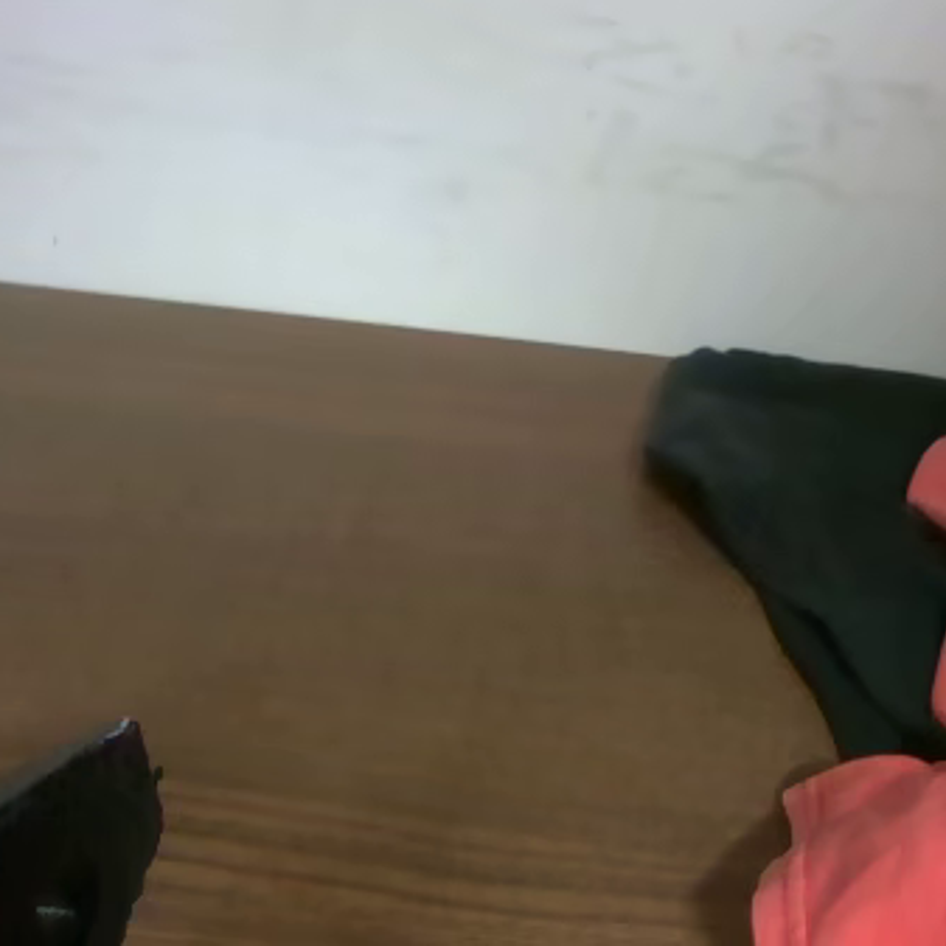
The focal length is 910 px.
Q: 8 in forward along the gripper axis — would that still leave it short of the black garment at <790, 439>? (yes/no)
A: Yes
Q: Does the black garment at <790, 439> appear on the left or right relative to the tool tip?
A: Right
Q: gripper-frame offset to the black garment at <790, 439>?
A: 4.7 in to the right, 5.8 in down and 16.0 in forward
